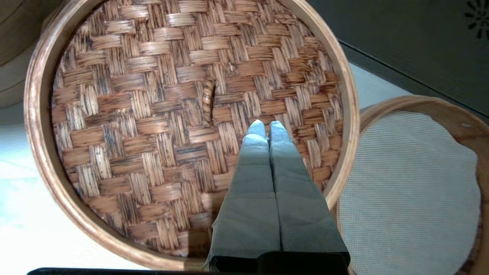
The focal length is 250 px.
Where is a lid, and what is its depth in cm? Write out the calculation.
Pixel: (153, 115)
Edges: (52, 128), (342, 128)
Apparent size = 342 - 52 = 290 px
True size ≈ 24.5 cm
Distance from the camera = focal length * true size / apparent size = 250 * 24.5 / 290 = 21.1 cm
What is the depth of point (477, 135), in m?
0.31
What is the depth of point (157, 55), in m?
0.20
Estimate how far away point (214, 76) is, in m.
0.20
